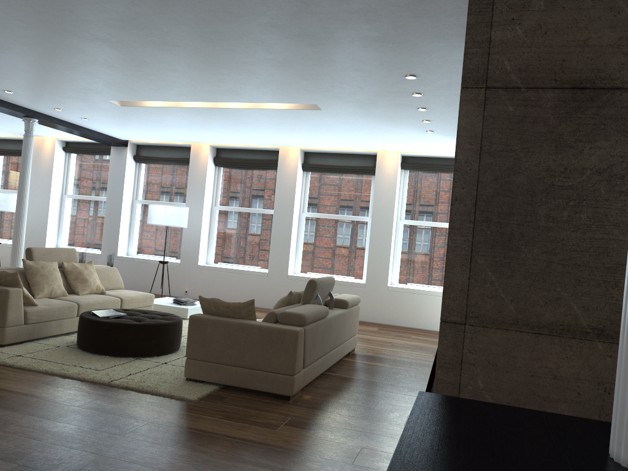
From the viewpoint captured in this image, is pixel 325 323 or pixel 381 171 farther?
pixel 381 171

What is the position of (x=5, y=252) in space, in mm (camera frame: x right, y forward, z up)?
(-6695, 11816, -366)

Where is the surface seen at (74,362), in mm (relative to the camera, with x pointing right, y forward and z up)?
(-2175, 4940, -1156)

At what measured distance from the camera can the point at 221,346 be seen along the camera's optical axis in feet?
15.1

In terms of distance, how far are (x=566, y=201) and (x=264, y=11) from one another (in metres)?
2.79

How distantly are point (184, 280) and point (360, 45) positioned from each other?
23.3 feet

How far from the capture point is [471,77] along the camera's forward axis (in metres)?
2.33

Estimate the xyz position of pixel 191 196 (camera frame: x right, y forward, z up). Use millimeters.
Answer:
(-2383, 10592, 758)

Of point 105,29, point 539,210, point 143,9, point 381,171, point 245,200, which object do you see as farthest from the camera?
point 245,200

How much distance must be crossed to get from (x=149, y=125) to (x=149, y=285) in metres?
3.36

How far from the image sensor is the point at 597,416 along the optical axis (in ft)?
7.04

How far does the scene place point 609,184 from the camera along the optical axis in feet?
7.10

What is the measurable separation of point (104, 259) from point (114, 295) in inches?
171

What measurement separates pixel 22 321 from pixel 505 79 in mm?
5124

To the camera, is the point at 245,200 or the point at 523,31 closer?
the point at 523,31

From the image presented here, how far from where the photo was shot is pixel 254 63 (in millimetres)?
5309

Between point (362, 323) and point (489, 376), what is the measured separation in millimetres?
7123

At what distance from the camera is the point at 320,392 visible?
15.7ft

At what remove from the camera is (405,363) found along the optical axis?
6321 millimetres

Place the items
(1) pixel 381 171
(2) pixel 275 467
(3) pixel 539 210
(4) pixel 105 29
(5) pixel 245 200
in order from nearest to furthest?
(3) pixel 539 210, (2) pixel 275 467, (4) pixel 105 29, (1) pixel 381 171, (5) pixel 245 200

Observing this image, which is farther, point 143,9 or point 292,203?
point 292,203

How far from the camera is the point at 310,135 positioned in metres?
8.67

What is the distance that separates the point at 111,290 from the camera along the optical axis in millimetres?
7553
